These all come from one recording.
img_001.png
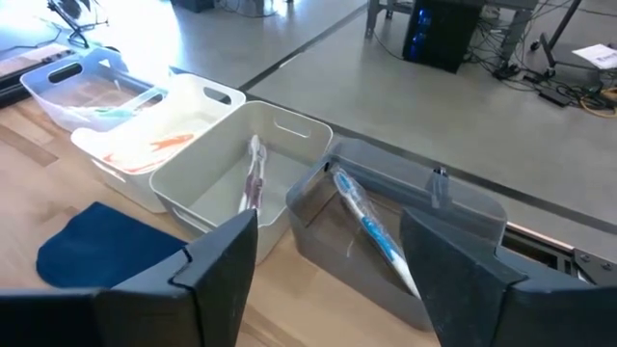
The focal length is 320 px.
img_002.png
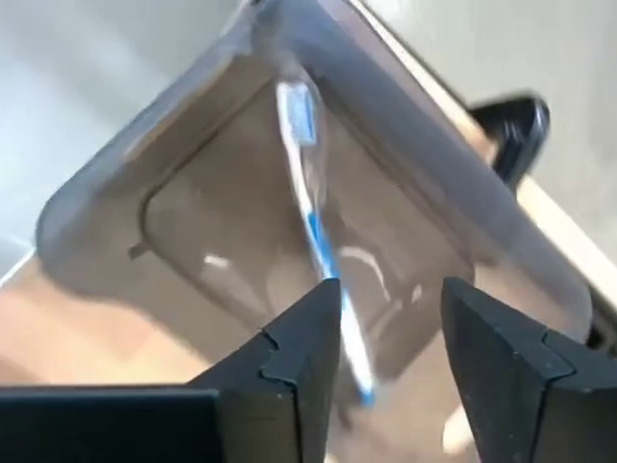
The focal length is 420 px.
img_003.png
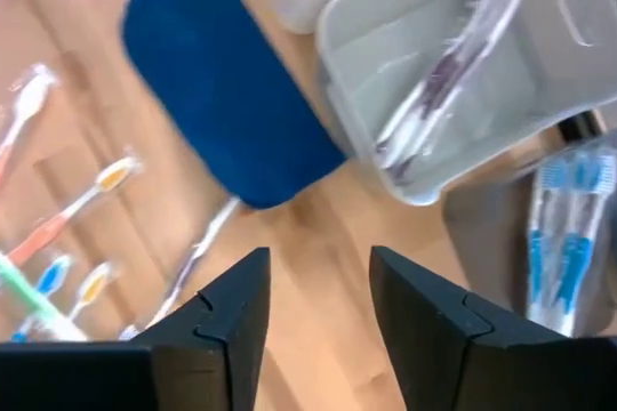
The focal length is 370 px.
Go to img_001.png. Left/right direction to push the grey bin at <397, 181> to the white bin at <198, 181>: left.
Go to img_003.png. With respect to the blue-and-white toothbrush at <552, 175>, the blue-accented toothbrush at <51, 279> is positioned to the left in the frame.
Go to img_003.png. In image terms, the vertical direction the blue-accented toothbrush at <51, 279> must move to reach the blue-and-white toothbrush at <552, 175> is up.
